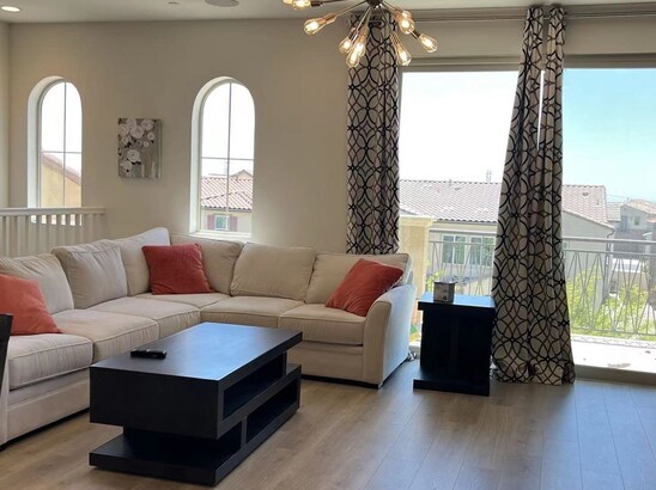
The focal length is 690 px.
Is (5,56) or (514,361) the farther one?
(5,56)

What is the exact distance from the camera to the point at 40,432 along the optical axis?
3.54 meters

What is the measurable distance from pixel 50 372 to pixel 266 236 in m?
2.60

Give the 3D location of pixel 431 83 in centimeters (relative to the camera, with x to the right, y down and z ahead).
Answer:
(82, -128, 553)

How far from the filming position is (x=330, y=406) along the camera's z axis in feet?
13.6

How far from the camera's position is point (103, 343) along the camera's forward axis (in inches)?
152

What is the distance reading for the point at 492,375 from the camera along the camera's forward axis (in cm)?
504

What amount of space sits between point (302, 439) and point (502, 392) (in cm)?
169

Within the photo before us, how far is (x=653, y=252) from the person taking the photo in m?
5.17

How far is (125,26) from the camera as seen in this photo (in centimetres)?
609

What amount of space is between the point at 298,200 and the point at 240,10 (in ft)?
5.09

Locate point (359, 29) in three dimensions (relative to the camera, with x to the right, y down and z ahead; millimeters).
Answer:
(159, -1081, 3499)

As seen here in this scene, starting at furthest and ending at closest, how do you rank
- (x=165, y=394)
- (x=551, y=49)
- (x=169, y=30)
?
(x=169, y=30) → (x=551, y=49) → (x=165, y=394)

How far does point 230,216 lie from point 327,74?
1.54m

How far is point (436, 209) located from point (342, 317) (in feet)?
4.93

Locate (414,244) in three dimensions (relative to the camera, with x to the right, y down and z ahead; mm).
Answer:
(724, -5, 5793)

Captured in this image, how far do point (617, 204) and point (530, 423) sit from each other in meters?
1.99

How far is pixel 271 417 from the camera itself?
145 inches

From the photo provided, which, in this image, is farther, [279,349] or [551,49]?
[551,49]

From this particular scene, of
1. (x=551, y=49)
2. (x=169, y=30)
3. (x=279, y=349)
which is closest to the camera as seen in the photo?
(x=279, y=349)

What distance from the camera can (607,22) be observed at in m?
4.94

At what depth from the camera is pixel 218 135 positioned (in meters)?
6.16

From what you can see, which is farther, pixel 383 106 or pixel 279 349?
pixel 383 106
